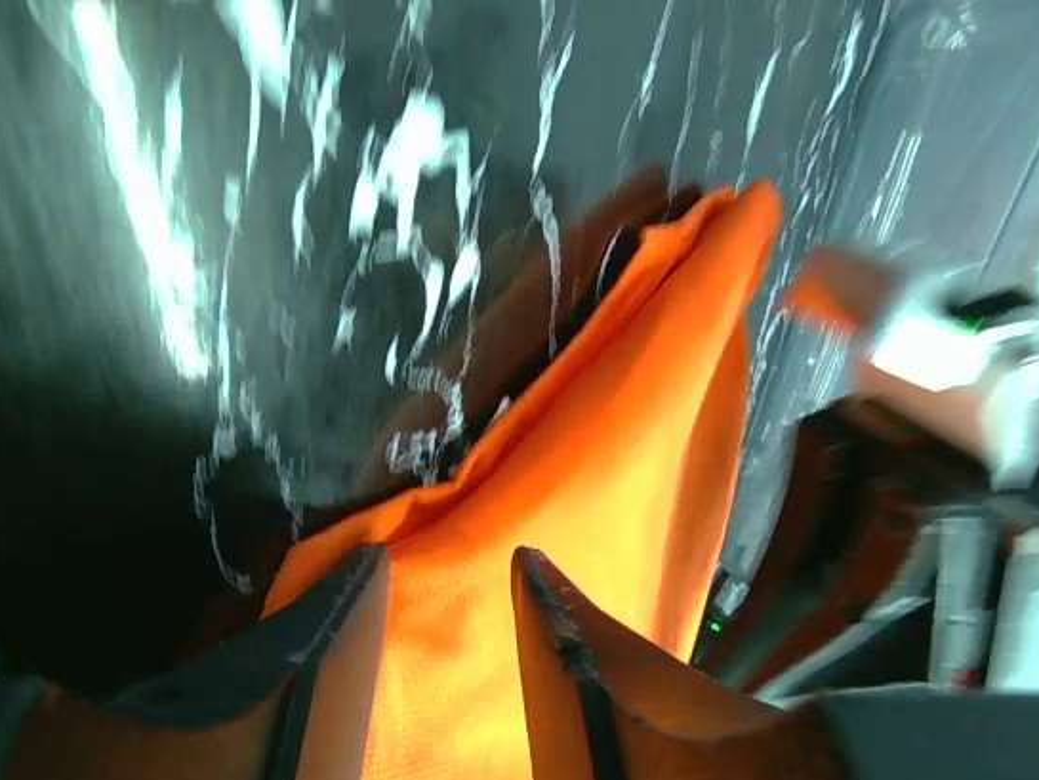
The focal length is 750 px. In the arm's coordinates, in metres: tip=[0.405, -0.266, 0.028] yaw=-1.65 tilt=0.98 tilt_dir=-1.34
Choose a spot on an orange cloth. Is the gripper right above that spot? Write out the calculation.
Orange cloth: at (607, 468)
Going straight down, the gripper lands at: (422, 551)
Offset right in the picture: about 0.061 m
Offset up in the picture: about -0.008 m, ignoring height (the point only appears above the landing spot because of the viewpoint)
Picture right, in the arm's axes = (cos(yaw), sin(yaw)) = (cos(-1.65), sin(-1.65)) = (-0.079, -0.997)
Picture up, in the arm's axes = (-sin(yaw), cos(yaw)) = (0.997, -0.079)
Move = offset right * picture right + offset up * picture up = 0.061 * (-0.079, -0.997) + (-0.008) * (0.997, -0.079) = (-0.013, -0.060) m
New position = tip + move = (0.405, -0.266) + (-0.013, -0.060) = (0.392, -0.326) m
Distance to move = sqrt((-0.013)^2 + (-0.060)^2) = 0.061 m
Lined up (within 0.02 m)? 0.061 >= 0.02, so no
